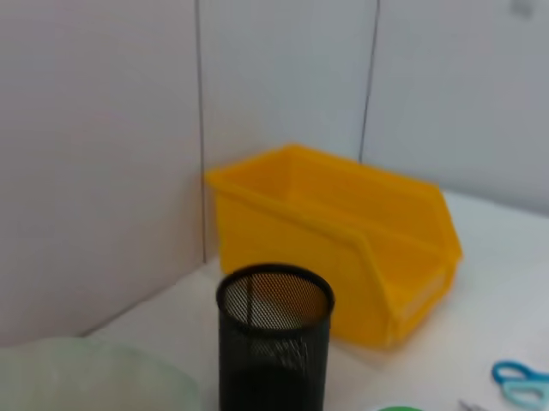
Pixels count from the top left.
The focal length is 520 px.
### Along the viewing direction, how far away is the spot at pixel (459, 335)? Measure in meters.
approximately 0.489 m

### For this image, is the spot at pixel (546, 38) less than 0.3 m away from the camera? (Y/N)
N

